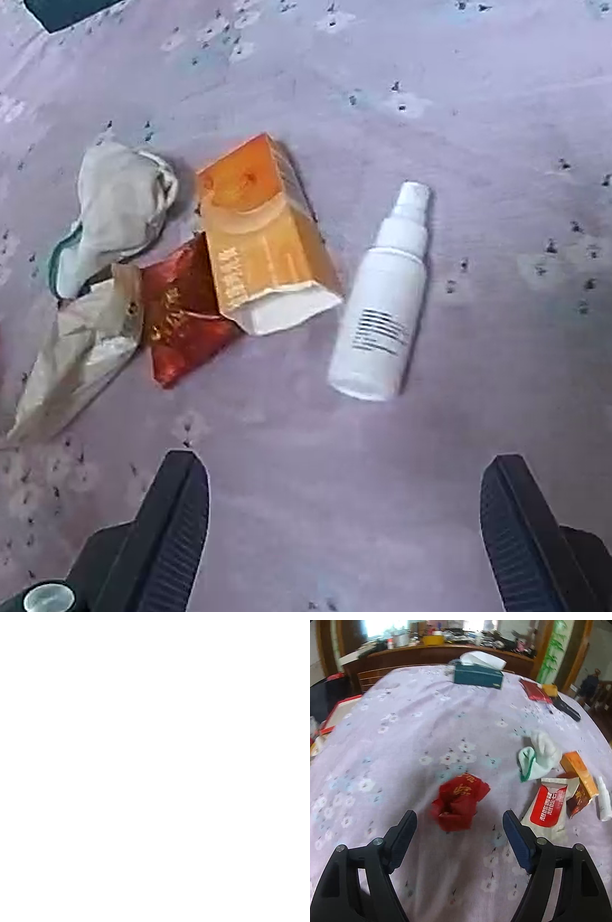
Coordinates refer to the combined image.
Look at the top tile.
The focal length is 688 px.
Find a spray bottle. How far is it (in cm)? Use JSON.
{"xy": [388, 294], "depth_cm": 28.1}
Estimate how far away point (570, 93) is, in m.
0.32
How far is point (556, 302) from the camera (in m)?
0.28
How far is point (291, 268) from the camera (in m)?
0.31
